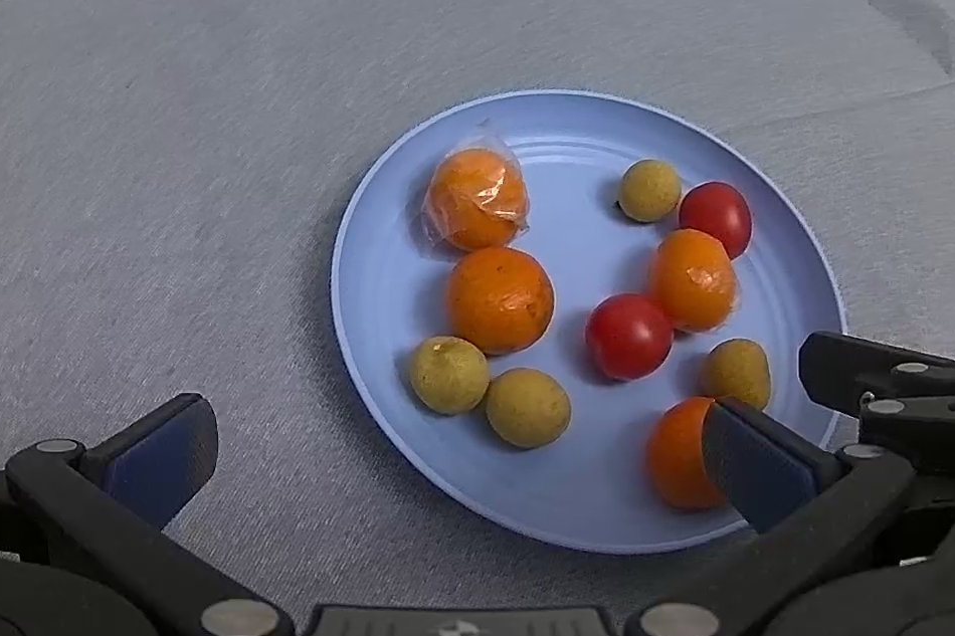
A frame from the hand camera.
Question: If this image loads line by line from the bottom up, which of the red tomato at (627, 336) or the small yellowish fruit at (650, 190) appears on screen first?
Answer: the red tomato

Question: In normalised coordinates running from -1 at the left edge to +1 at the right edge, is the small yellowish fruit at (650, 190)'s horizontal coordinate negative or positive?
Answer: positive

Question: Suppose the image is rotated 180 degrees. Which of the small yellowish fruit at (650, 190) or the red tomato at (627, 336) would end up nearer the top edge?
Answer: the red tomato

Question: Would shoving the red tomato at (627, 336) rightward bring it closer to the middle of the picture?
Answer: no

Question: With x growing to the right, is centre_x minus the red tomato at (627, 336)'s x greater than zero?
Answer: no

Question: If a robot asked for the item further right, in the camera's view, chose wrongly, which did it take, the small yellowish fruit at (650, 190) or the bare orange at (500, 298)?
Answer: the bare orange

